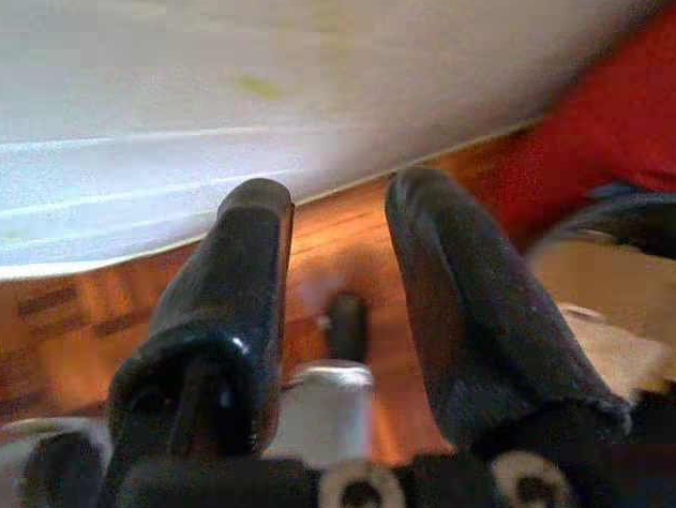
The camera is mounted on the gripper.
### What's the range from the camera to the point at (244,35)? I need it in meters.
Approximately 0.165 meters.

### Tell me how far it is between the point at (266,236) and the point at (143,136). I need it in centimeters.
I get 18.4 centimeters.

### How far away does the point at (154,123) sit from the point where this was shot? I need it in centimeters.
I'd estimate 21.1 centimeters.

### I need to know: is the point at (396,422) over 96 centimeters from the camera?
Nope

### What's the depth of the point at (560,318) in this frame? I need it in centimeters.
Close to 6.2 centimeters.

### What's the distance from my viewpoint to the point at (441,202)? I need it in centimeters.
Depth: 7.6 centimeters.

